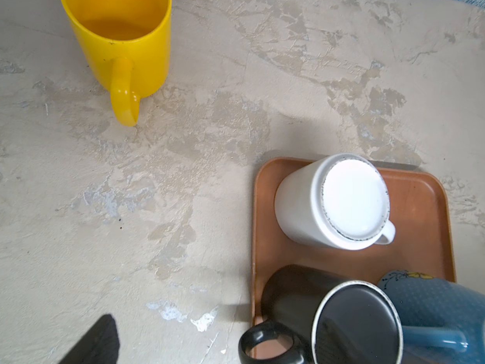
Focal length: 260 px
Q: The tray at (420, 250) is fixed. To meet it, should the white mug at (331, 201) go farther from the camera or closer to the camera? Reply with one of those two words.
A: Farther
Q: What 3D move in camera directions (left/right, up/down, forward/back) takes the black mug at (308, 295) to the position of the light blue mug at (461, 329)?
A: 14 centimetres right, 3 centimetres down and 1 centimetre forward
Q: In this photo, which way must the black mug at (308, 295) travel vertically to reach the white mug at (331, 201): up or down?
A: Up
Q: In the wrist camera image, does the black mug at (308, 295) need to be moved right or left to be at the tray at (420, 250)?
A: Right
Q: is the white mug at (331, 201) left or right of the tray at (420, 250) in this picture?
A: Left
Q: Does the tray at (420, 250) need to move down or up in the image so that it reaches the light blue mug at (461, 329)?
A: Down
